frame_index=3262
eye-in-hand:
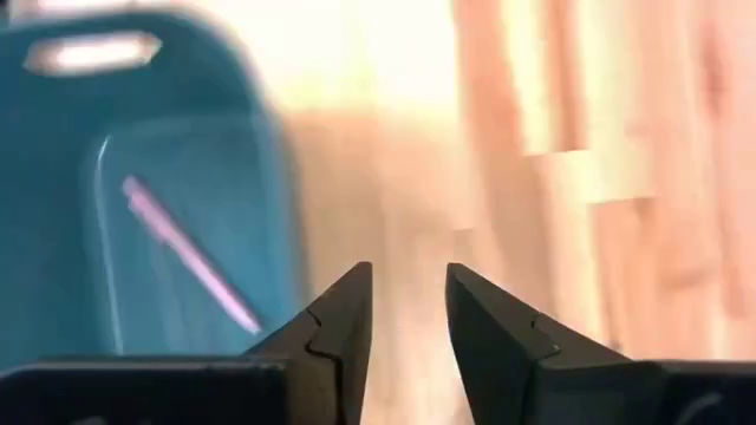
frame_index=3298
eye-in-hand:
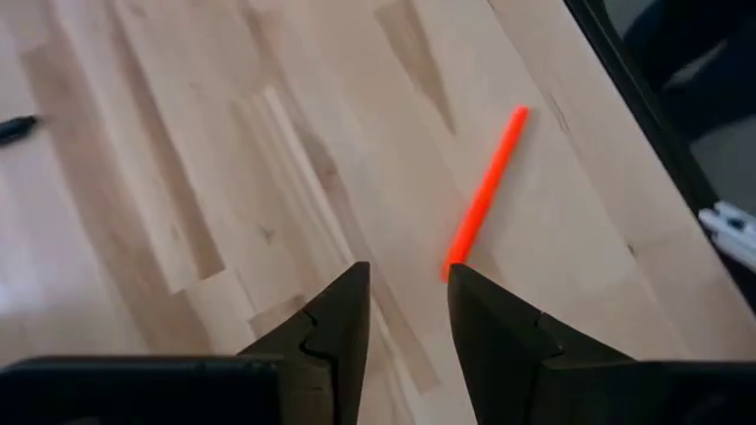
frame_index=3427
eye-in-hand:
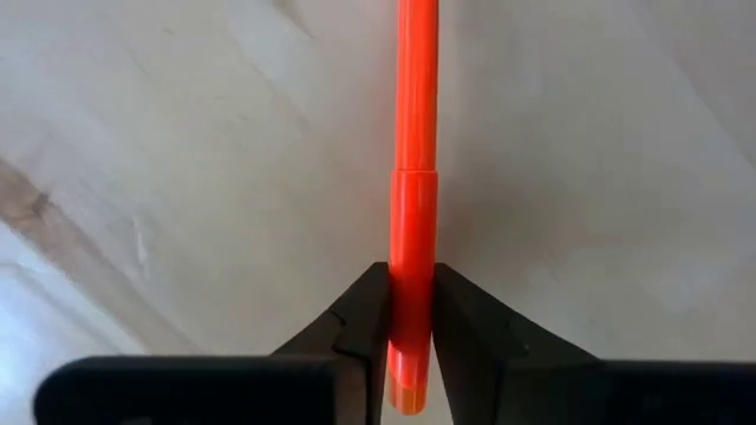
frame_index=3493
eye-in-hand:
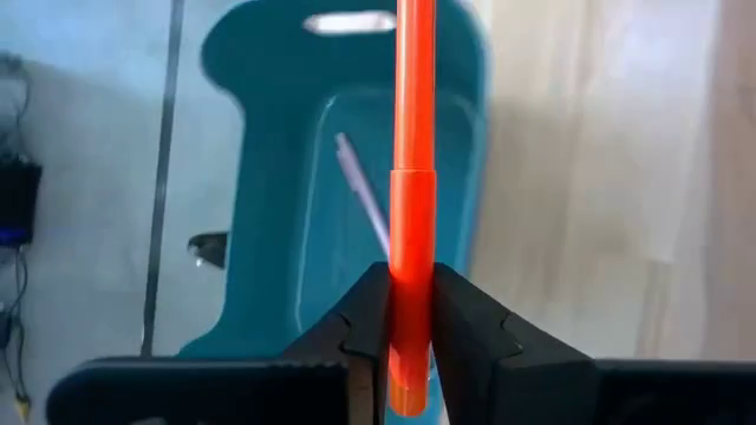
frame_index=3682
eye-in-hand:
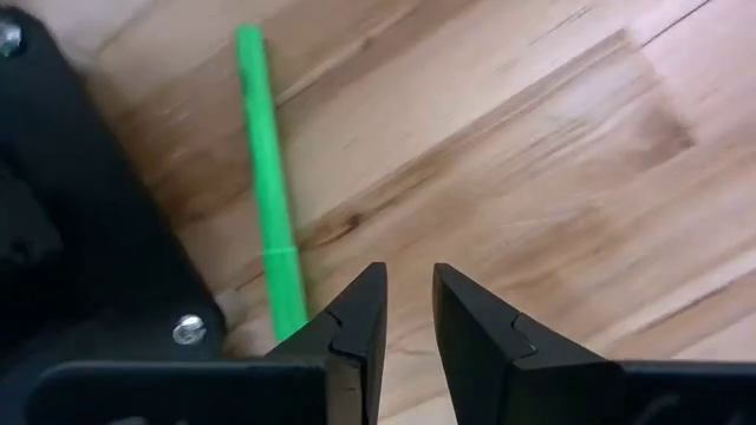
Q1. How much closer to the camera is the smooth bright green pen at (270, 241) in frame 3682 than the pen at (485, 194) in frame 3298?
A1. 13.8 centimetres

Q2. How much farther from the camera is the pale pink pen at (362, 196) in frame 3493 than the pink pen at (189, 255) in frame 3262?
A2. 4.3 centimetres

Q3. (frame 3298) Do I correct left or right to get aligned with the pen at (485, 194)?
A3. right

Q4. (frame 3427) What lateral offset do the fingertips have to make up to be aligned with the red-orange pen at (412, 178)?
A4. 0.2 centimetres left

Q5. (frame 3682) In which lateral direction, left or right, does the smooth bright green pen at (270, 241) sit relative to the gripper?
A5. left

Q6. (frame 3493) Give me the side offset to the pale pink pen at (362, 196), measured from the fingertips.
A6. 2.7 centimetres left

